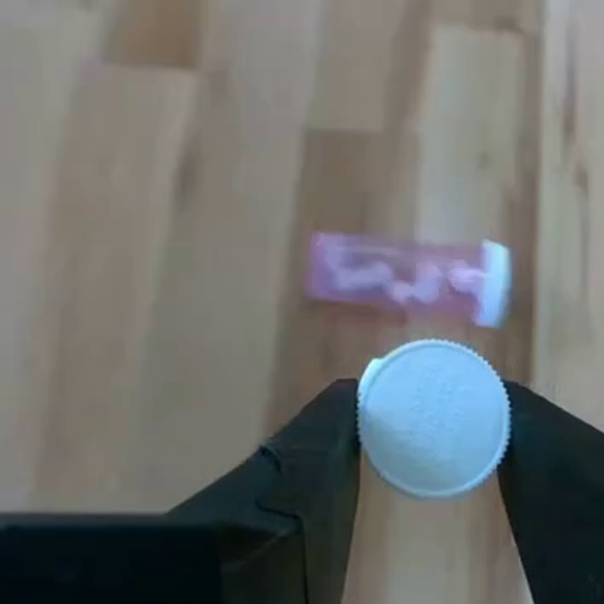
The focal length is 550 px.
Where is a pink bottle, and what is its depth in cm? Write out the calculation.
Position in the image: (422, 278)
Opposite edges: (311, 255), (508, 287)
Span in pixels = √((508 - 311)² + (287 - 255)²) = 200 px
Physical span ≈ 6.6 cm
Depth = focal length × physical span / span in pixels = 550 × 6.6 / 200 = 18.1 cm
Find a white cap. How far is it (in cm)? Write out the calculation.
Position in the image: (434, 394)
Opposite edges: (434, 340), (434, 497)
Span in pixels = 497 - 340 = 157 px
Physical span ≈ 2.7 cm
Depth = focal length × physical span / span in pixels = 550 × 2.7 / 157 = 9.5 cm
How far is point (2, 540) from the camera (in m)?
0.034
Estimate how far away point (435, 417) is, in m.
0.095
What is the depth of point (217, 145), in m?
0.204
